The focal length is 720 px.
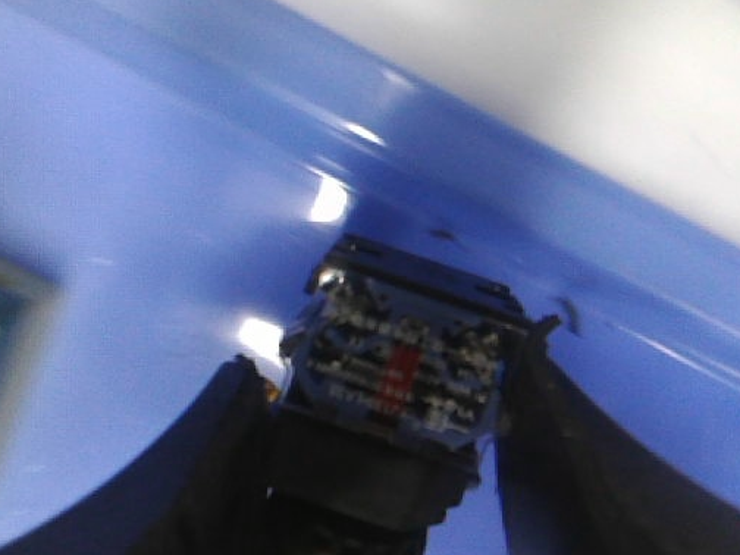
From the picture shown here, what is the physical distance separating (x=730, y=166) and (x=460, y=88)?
61mm

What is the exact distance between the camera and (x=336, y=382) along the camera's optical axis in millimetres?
112

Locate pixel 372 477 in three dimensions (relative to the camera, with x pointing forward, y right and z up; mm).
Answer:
(111, 0, -30)

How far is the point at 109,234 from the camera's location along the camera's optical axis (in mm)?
161

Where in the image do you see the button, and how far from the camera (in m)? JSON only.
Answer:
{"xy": [405, 366], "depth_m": 0.112}

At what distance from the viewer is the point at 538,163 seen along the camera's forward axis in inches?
5.14

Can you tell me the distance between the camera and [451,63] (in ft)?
0.500

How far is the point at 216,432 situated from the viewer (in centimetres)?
9.5

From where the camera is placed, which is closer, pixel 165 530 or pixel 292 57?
pixel 165 530

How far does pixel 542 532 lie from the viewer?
9.9 centimetres

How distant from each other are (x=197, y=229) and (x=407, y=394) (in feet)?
0.237

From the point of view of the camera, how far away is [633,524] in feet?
0.238

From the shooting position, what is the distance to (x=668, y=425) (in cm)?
16.6

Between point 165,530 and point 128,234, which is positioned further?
point 128,234

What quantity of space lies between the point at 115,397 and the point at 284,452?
74 mm

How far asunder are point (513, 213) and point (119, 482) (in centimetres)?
8.3

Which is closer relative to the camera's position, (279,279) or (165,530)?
(165,530)

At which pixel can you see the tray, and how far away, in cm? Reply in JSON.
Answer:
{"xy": [135, 173], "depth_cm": 15.9}

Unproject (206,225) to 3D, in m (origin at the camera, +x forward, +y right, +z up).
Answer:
(0.160, -0.036, 0.012)
